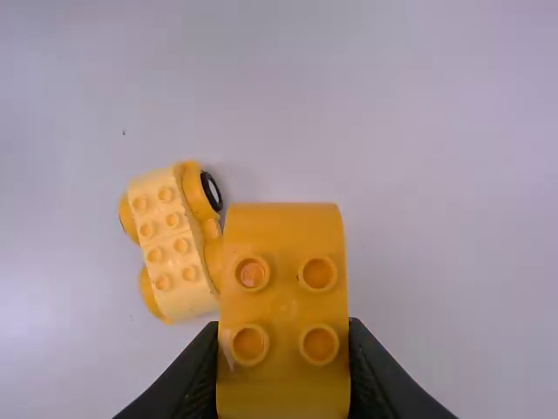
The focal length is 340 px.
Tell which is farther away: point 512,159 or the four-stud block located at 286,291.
point 512,159
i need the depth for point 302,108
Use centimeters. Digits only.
23.3
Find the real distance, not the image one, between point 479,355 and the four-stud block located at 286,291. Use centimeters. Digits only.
17.9
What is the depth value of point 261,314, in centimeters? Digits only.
8.1
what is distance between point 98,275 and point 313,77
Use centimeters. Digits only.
20.2
